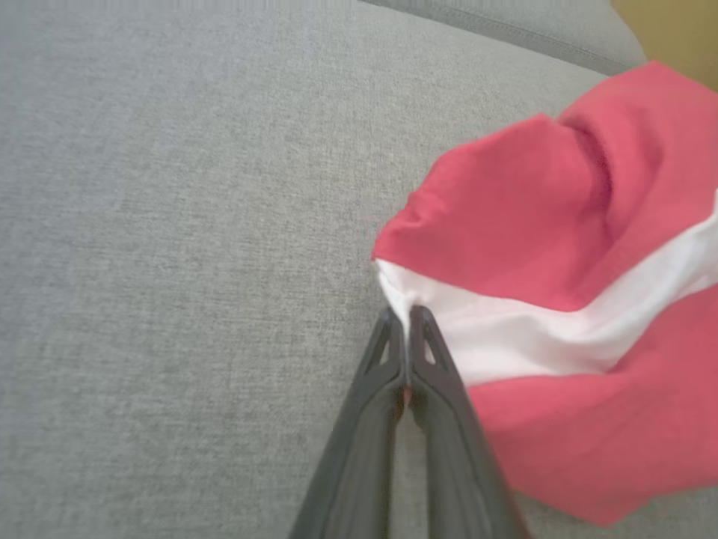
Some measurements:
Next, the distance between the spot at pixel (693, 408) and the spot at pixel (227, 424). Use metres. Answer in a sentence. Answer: The spot at pixel (693, 408) and the spot at pixel (227, 424) are 0.138 meters apart.
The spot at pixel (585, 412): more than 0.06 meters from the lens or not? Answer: yes
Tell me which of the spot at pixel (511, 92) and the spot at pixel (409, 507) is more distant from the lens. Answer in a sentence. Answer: Between the spot at pixel (511, 92) and the spot at pixel (409, 507), the more distant from the lens is the spot at pixel (511, 92).
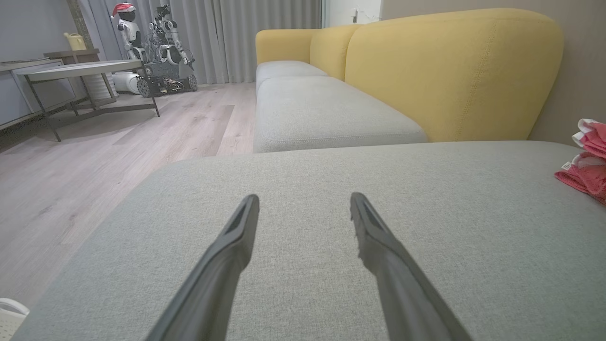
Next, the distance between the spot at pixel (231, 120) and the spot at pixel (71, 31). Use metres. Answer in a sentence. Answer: The spot at pixel (231, 120) and the spot at pixel (71, 31) are 2.245 meters apart.
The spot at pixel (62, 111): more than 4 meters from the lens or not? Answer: no
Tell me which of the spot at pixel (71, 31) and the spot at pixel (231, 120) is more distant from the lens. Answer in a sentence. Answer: Between the spot at pixel (71, 31) and the spot at pixel (231, 120), the more distant from the lens is the spot at pixel (71, 31).
